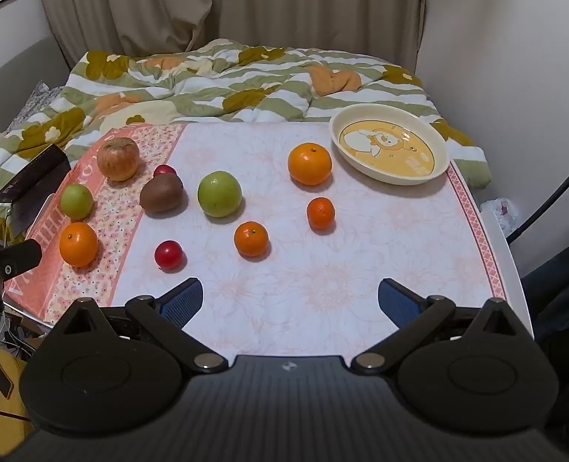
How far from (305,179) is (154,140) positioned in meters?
0.287

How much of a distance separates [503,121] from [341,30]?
1006 mm

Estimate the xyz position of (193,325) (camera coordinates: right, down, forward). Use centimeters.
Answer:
(-9.2, 9.6, 25.7)

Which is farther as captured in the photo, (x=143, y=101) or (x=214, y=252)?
(x=143, y=101)

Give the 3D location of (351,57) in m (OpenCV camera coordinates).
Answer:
(0.328, -0.842, 1.127)

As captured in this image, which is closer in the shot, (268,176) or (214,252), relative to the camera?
(214,252)

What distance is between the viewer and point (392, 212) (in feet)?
1.124

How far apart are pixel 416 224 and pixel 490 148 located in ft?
2.444

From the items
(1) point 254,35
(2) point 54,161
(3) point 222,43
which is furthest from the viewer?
(1) point 254,35

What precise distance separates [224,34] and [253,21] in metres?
0.177

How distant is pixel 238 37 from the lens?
4.032 feet

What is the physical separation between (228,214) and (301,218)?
90mm

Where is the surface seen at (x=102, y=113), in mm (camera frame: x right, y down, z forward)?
(-673, -420, 788)

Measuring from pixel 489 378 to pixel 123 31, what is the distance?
1.716 m

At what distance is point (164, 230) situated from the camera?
325mm

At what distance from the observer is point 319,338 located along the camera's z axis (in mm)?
252

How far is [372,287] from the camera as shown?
0.283 m

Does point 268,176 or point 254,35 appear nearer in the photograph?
point 268,176

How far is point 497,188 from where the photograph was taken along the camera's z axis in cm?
72.9

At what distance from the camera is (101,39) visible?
3.388ft

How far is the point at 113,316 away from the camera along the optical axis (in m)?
0.078

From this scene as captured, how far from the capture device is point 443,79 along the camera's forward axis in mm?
959

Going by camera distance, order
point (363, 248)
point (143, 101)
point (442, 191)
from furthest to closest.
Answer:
point (143, 101), point (442, 191), point (363, 248)
